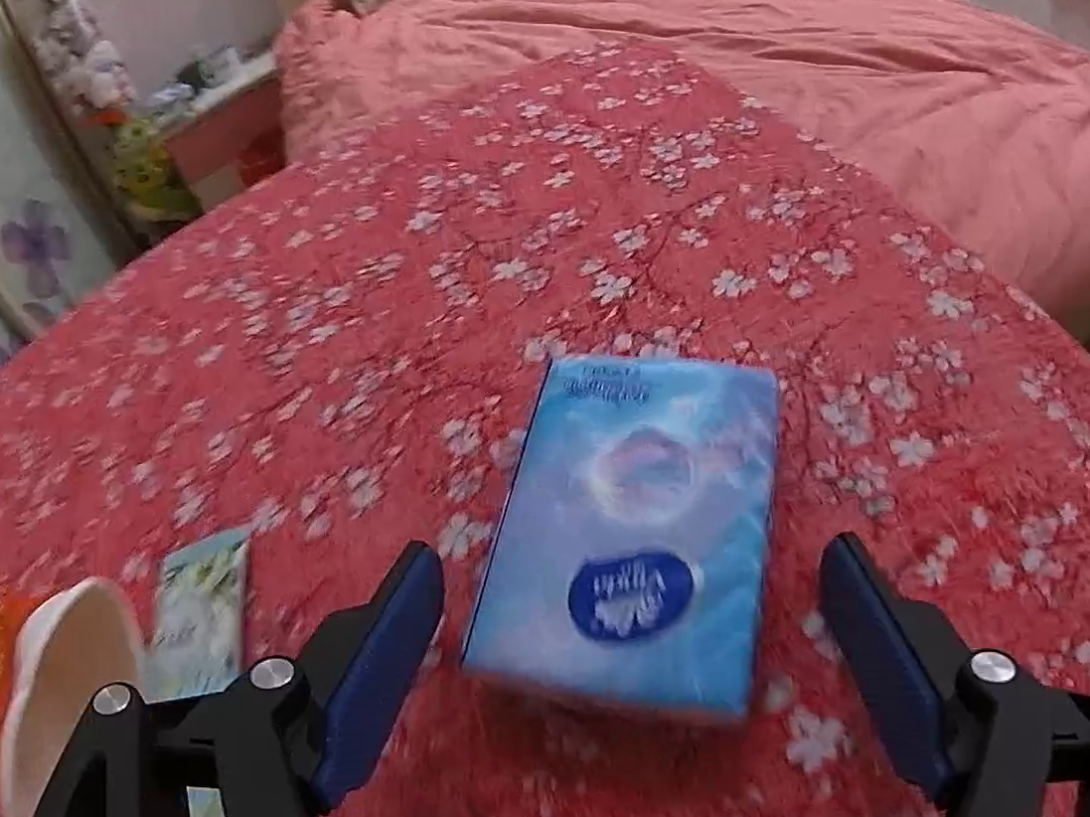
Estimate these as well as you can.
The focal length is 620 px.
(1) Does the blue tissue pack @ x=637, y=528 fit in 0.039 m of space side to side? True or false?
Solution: false
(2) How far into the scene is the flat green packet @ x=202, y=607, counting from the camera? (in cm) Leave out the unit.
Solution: 11.8
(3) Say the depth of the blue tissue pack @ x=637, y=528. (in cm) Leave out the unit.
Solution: 10.8
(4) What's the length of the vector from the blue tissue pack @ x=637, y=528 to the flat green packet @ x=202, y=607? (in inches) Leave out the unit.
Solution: 4.5
